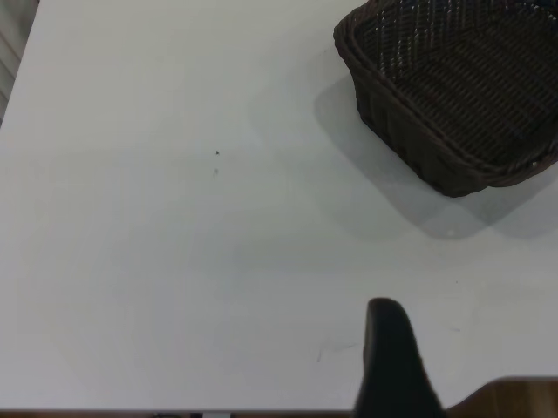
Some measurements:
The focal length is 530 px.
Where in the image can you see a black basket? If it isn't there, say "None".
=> column 453, row 86
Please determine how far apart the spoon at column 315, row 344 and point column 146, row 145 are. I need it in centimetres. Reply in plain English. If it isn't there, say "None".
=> None
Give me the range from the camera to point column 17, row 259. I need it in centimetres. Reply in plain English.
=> Point column 17, row 259 appears at a camera distance of 46.7cm.
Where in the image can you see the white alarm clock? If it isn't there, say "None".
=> None
